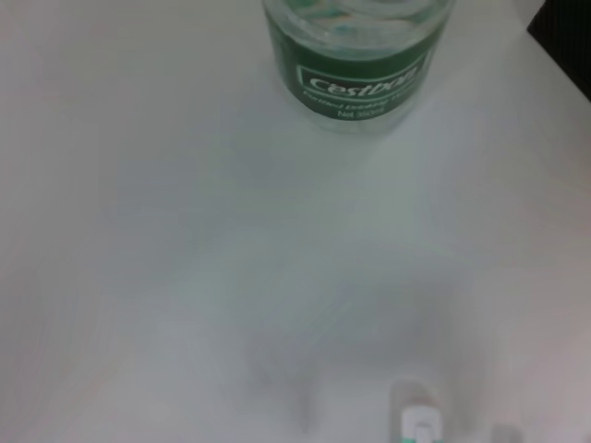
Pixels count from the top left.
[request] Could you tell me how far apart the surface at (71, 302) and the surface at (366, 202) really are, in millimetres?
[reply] 128
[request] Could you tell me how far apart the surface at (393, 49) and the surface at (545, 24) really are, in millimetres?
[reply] 103
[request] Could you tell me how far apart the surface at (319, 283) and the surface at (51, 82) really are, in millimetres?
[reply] 146
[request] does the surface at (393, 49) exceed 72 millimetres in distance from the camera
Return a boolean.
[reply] true
